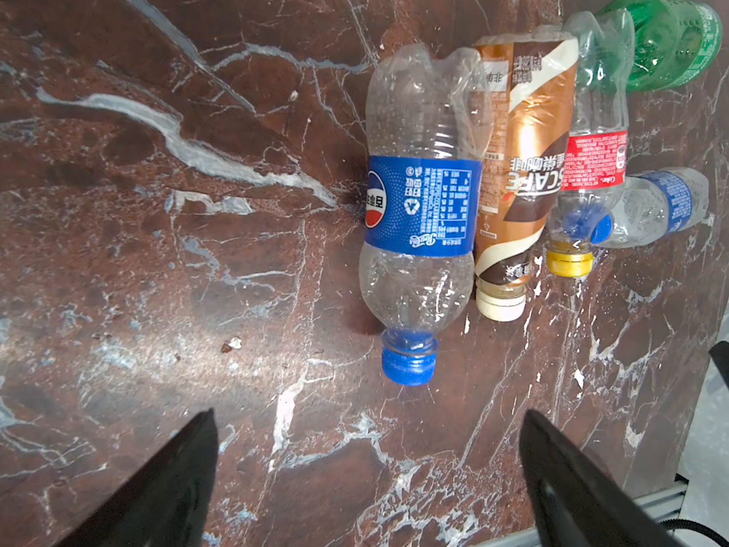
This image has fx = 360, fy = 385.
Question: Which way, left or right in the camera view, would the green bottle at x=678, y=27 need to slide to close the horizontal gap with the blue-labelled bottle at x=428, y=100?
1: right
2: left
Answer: 2

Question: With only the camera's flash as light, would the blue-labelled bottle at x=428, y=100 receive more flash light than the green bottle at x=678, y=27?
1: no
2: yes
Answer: 2

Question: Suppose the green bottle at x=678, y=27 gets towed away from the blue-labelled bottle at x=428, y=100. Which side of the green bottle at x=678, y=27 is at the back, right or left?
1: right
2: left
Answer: 2

